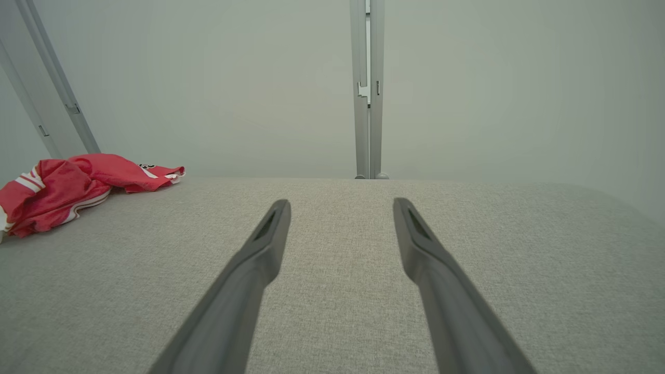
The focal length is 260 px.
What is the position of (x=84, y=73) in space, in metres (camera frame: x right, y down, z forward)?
(-0.811, -0.372, 0.795)

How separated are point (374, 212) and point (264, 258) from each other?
0.291 meters

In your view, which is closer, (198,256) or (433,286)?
(433,286)

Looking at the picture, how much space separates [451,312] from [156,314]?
0.279 meters

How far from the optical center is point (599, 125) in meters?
0.600

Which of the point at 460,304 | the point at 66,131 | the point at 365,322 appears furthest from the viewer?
the point at 66,131

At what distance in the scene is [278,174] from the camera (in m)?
0.843

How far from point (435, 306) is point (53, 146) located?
1228 mm

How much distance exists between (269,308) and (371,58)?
2.029ft

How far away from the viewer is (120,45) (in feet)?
2.394

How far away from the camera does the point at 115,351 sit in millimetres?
210

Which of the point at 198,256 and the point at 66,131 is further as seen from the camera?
the point at 66,131

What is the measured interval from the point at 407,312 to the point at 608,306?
0.181 meters

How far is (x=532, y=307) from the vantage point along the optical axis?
220mm

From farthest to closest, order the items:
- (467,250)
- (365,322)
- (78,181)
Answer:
(78,181) > (467,250) > (365,322)

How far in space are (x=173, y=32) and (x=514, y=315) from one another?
932 mm

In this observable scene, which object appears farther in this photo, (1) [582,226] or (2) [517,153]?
(2) [517,153]

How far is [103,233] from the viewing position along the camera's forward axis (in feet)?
1.188

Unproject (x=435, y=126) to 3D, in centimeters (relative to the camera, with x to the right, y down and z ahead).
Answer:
(27.7, -16.2, 68.6)

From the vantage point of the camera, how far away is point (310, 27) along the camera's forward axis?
625 mm

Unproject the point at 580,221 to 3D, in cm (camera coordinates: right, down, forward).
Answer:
(32.5, 4.6, 32.3)

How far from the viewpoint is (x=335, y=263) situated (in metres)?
0.278

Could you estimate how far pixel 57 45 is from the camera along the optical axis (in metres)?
0.763
